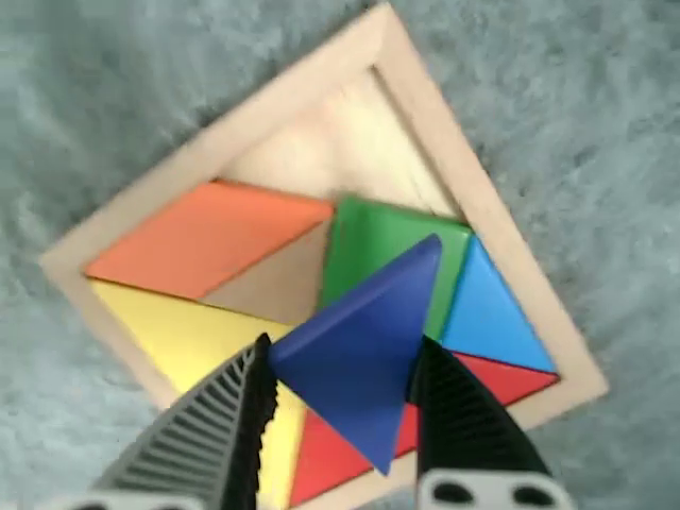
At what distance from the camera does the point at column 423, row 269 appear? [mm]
100 mm
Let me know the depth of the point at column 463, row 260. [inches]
5.4 in
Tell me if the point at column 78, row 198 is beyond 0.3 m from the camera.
No
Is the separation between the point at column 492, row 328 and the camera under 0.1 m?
No
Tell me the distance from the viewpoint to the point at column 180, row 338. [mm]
154 mm
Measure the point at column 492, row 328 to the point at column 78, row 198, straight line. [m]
0.125 m
